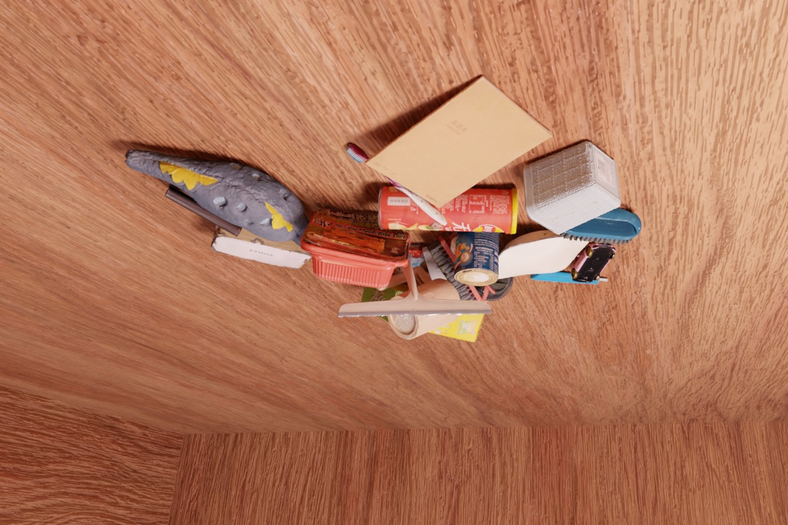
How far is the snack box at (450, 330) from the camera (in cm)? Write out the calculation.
Edge pixels: (364, 288), (478, 333)
Actual span across the line of sight: about 25.3 cm
Apparent span = sqrt((478 - 364)^2 + (333 - 288)^2) = 123 px
Focal length: about 680 px
Distance = focal length * actual span / apparent span = 680 * 25.3 / 123 = 139.9 cm
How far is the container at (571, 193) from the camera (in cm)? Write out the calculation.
Edge pixels: (525, 206), (616, 169)
Actual span across the line of sight: about 14.1 cm
Apparent span = sqrt((616 - 525)^2 + (206 - 169)^2) = 98 px
Distance = focal length * actual span / apparent span = 680 * 14.1 / 98 = 97.8 cm
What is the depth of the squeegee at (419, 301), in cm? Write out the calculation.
Edge pixels: (339, 310), (490, 307)
Actual span across the line of sight: about 26.0 cm
Apparent span = sqrt((490 - 339)^2 + (310 - 307)^2) = 151 px
Distance = focal length * actual span / apparent span = 680 * 26.0 / 151 = 117.1 cm
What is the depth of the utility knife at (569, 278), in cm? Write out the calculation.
Edge pixels: (531, 274), (608, 280)
Actual span across the line of sight: about 15.7 cm
Apparent span = sqrt((608 - 531)^2 + (280 - 274)^2) = 77 px
Distance = focal length * actual span / apparent span = 680 * 15.7 / 77 = 138.6 cm
